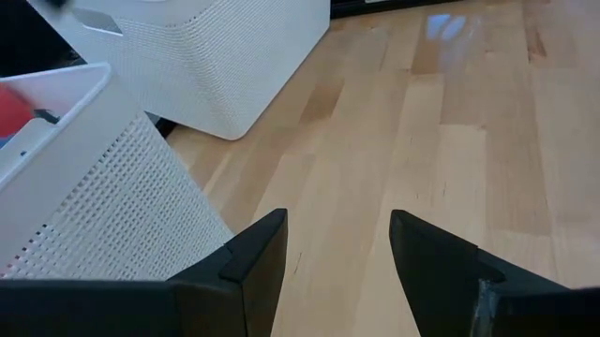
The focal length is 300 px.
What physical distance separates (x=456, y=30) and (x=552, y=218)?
33.4 centimetres

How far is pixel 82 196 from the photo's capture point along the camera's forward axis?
0.15 meters

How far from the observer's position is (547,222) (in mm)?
251

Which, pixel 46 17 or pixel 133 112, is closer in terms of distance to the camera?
pixel 133 112

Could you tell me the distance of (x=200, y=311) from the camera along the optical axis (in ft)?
0.14

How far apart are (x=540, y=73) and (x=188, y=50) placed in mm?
410

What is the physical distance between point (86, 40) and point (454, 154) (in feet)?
1.56

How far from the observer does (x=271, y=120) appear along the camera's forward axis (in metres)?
0.45

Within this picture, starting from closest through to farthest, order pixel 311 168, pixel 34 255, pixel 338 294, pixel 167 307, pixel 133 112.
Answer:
pixel 167 307
pixel 34 255
pixel 133 112
pixel 338 294
pixel 311 168

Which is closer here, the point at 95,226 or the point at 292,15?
the point at 95,226

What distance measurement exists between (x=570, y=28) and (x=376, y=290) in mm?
433

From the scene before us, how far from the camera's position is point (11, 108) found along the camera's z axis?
0.713ft

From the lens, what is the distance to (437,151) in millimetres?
330

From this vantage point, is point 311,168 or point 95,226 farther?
point 311,168

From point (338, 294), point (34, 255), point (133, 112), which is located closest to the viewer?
point (34, 255)

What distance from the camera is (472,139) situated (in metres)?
0.33

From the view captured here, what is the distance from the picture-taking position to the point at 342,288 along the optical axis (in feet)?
0.88

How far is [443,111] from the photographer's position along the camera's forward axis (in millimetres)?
364

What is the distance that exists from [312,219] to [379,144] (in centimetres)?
12.1

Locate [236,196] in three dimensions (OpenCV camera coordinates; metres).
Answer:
(-0.081, 0.030, 0.375)

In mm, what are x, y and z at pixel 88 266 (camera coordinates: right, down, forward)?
(-111, 49, 155)

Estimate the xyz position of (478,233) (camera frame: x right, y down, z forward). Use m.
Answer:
(0.153, 0.054, 0.262)

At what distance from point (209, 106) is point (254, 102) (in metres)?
0.06
